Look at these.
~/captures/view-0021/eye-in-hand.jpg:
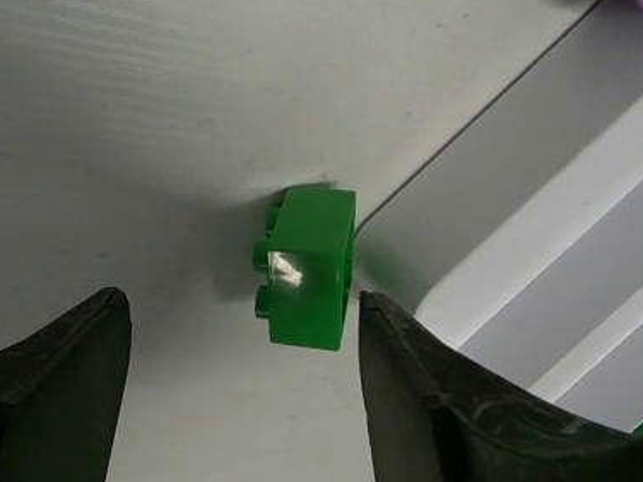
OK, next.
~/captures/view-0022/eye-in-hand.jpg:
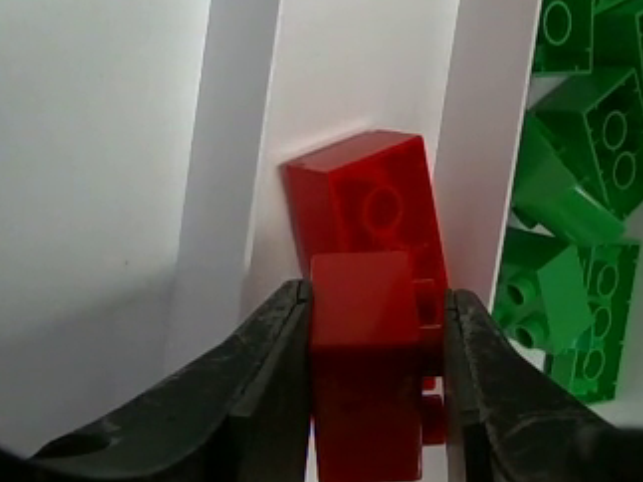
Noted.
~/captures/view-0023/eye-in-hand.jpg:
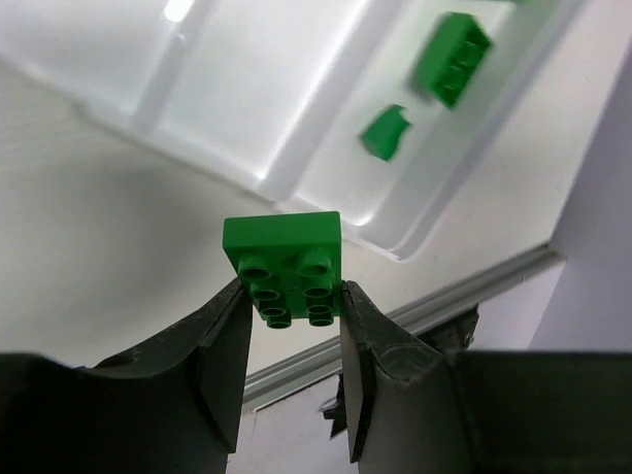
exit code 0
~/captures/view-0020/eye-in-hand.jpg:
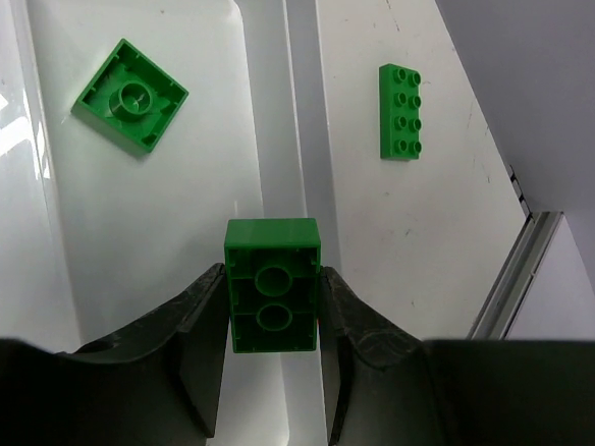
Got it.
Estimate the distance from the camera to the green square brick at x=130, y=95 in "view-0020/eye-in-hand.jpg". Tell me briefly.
Estimated at 6.3 inches.
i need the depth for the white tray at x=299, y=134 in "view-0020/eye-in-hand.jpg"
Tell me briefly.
7.4 inches, roughly.
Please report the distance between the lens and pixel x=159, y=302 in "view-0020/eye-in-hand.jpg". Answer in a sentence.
It's roughly 7.3 inches from the lens.
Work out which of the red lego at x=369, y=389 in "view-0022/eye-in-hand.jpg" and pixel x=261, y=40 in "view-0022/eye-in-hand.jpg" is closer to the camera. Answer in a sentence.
The red lego at x=369, y=389 in "view-0022/eye-in-hand.jpg" is nearer.
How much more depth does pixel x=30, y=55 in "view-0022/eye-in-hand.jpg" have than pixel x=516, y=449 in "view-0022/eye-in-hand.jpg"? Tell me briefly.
3.7 inches more distance.
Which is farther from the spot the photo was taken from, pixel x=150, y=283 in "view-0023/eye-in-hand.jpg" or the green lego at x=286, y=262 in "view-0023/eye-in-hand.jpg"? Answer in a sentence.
It would be pixel x=150, y=283 in "view-0023/eye-in-hand.jpg".
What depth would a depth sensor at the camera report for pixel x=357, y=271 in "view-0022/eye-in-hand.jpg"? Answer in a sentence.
The depth is 5.8 inches.
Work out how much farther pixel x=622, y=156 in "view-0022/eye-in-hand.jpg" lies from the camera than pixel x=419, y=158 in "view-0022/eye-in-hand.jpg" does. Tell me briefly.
Looks like 2.3 inches.
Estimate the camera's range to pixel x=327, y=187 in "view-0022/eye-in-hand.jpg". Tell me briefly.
Close to 7.5 inches.
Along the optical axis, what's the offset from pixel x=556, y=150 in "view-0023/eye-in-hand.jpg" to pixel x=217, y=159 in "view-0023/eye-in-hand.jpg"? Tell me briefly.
Roughly -7.9 inches.
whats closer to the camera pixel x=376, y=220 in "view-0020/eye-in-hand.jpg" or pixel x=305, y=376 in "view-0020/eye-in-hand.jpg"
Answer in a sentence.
Pixel x=305, y=376 in "view-0020/eye-in-hand.jpg" is nearer the lens.
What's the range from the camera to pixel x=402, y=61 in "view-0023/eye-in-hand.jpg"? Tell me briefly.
Estimated at 10.1 inches.
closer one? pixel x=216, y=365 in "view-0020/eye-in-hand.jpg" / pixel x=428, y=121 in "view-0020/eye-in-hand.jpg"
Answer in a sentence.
That would be pixel x=216, y=365 in "view-0020/eye-in-hand.jpg".
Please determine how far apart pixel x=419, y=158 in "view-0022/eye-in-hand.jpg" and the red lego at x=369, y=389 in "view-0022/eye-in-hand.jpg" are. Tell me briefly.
Best guess: 3.3 inches.
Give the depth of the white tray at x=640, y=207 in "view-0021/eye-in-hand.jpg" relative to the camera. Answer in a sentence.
Its depth is about 9.9 inches.
